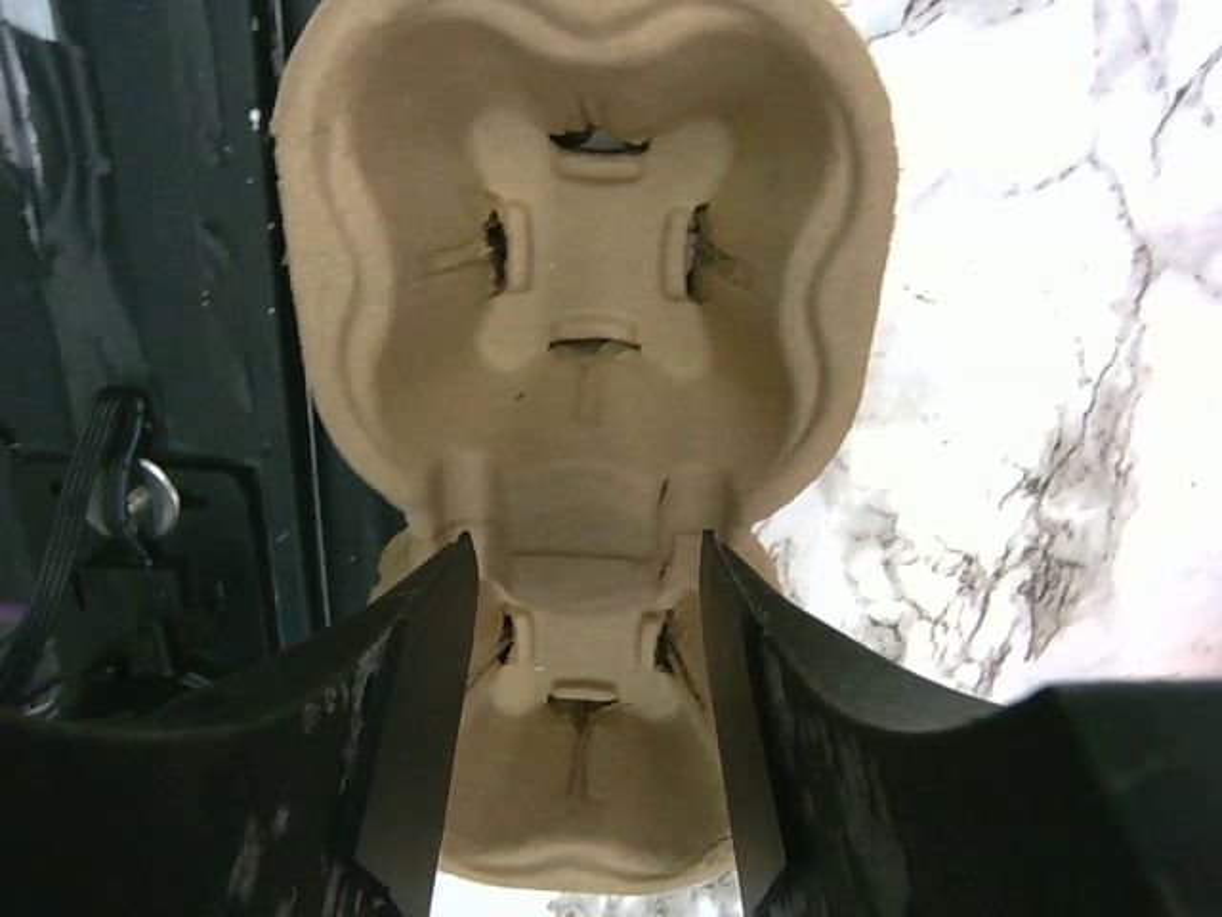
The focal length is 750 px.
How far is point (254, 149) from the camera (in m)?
0.191
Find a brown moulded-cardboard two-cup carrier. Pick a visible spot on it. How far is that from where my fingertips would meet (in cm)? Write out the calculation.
Where the fingertips would meet: pixel (585, 561), depth ≈ 14.9 cm
Brown moulded-cardboard two-cup carrier: pixel (587, 228), depth ≈ 16.8 cm
Ahead = object depth − fingertip depth = 16.8 − 14.9 = 1.9 cm
Right of the fingertips ≈ 0.0 cm
Down from the fingertips ≈ -7.2 cm
Distance = √(ahead² + right² + down²) = √(1.9² + 0.0² + (-7.2)²) = 7.4 cm
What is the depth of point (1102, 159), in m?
0.190
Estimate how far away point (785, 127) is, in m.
0.133
